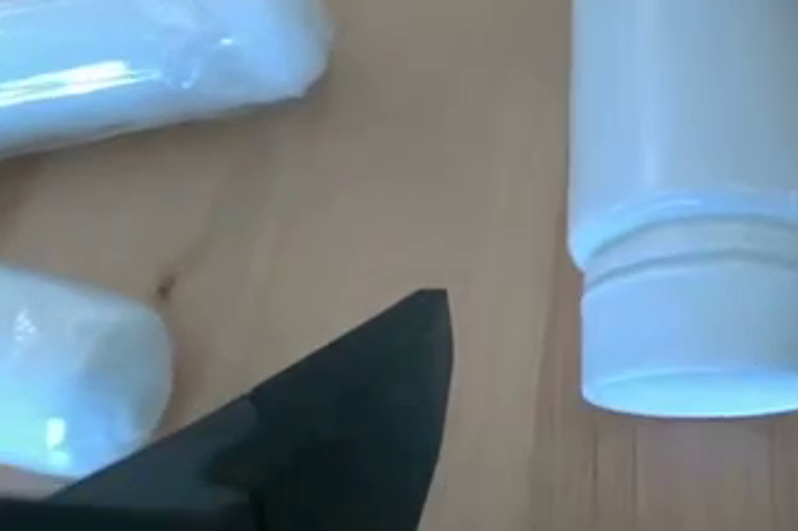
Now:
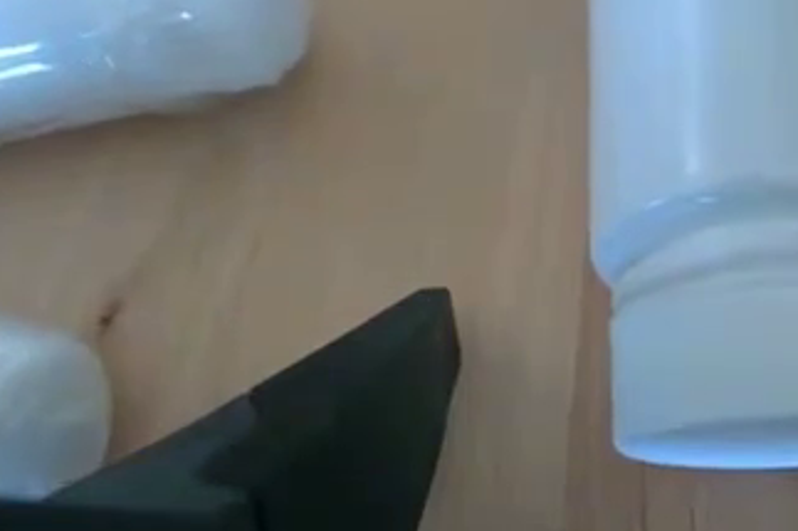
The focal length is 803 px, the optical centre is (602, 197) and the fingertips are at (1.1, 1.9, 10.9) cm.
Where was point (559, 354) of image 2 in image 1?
[535, 318]
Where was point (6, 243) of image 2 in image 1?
[74, 225]
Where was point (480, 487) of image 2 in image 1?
[467, 423]
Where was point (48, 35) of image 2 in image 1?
[118, 59]
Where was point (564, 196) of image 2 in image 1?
[543, 193]
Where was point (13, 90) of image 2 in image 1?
[87, 102]
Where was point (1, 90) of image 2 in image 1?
[76, 102]
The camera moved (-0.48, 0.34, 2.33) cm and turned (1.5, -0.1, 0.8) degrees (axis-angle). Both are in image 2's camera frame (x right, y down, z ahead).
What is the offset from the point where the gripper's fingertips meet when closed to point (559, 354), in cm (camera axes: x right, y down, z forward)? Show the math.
Match in image 1: (535, 318)
Lens distortion: small
Corrected for the turn = (535, 318) rotated by (-1.5, 0.1, -0.8) degrees = (538, 340)
Parallax in x = 538 - 559 = -21 px
Pixels from centre = 538 - 602 = -64 px
Depth = (focal length · move right - pixels from centre · move ahead) / parallax = (803 · (-0.48) - (-64) · 2.33) / (-21) = (-385.44 - (-149.12)) / (-21) = -236.32 / (-21) = 11.3 cm
Right of the camera = (x - centre x) · depth / focal length = (559 - 602) · 11.3 / 803 = -0.6 cm
Down from the camera = (y - centre y) · depth / focal length = (354 - 197) · 11.3 / 803 = 2.2 cm
Offset = (right, down, depth) - fingertips = (-0.6, 2.2, 11.3) - (1.1, 1.9, 10.9) = (-1.7, 0.3, 0.4) cm
Between the fingers? yes
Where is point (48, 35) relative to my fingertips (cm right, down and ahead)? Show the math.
Match in image 1: (118, 59)
Lens distortion: small
Corrected for the turn = (118, 59) rotated by (-1.5, 0.1, -0.8) degrees = (120, 87)
Parallax in x = 120 - 48 = 72 px
Pixels from centre = 120 - 602 = -482 px
Depth = (focal length · move right - pixels from centre · move ahead) / parallax = (803 · (-0.48) - (-482) · 2.33) / 72 = (-385.44 - (-1123.06)) / 72 = 737.62 / 72 = 10.2 cm
Right of the camera = (x - centre x) · depth / focal length = (48 - 602) · 10.2 / 803 = -7.0 cm
Down from the camera = (y - centre y) · depth / focal length = (35 - 197) · 10.2 / 803 = -2.1 cm
Offset = (right, down, depth) - fingertips = (-7.0, -2.1, 10.2) - (1.1, 1.9, 10.9) = (-8.1, -4.0, -0.7) cm
Between the fingers? no
